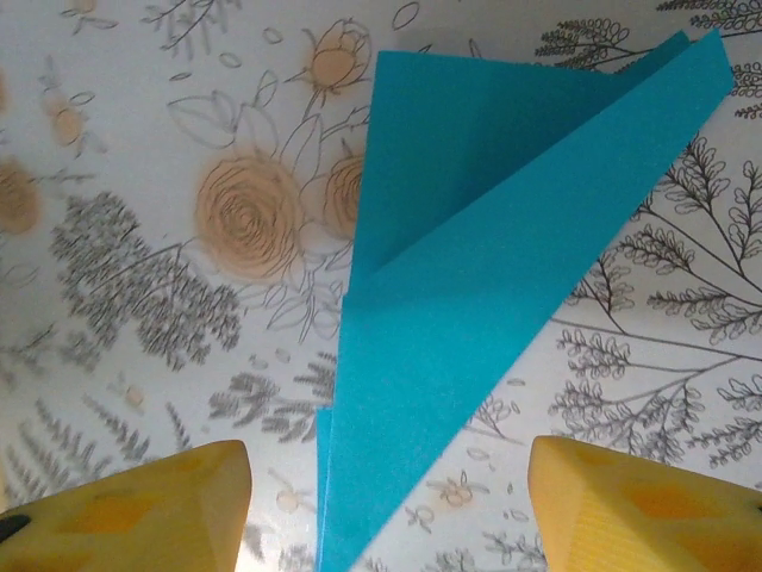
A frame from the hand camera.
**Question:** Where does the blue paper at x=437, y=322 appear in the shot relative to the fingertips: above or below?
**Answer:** above

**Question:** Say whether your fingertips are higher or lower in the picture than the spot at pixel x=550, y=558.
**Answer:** higher

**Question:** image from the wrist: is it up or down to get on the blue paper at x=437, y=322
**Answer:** up

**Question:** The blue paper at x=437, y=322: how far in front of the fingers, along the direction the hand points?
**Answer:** 1.5 in

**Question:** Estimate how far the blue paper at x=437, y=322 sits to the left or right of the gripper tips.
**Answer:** right: 0.5 in

